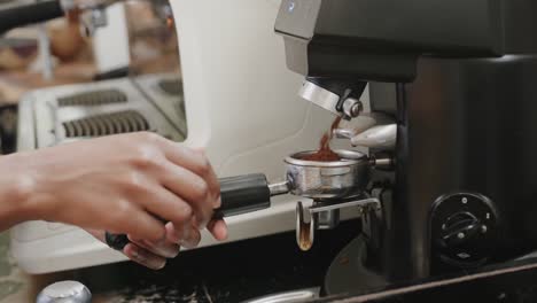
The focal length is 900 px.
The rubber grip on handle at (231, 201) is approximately 29 millimeters in width.
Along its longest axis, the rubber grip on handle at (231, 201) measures 134 millimeters.
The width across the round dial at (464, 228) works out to 61 millimeters.
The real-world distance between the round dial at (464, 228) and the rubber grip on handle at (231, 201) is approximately 194 millimeters.
